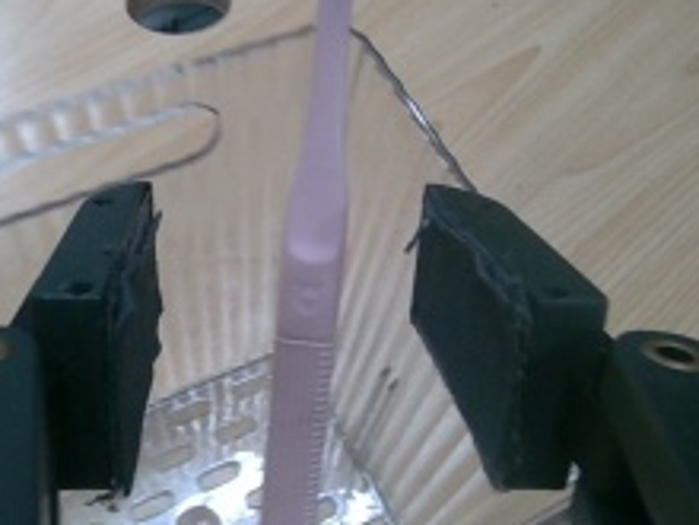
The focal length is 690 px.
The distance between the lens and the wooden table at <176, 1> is 318 mm.
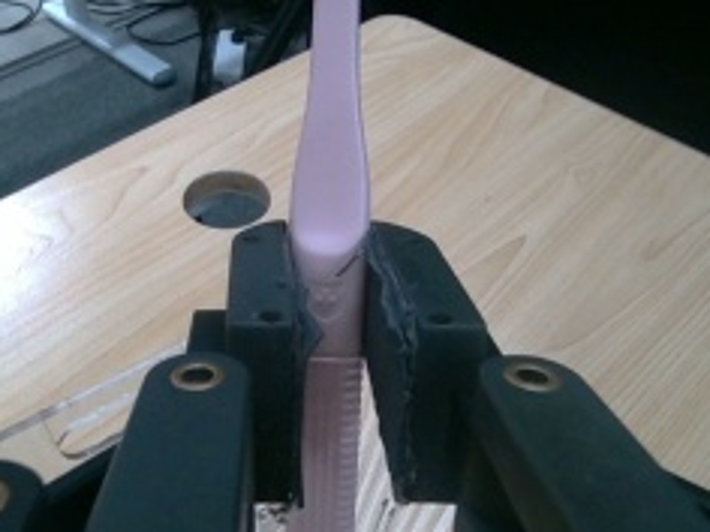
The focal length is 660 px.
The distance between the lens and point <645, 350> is 320 mm.
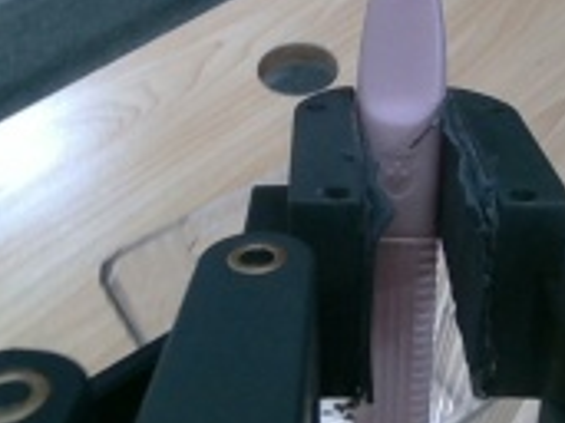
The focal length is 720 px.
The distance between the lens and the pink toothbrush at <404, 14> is 94 mm.
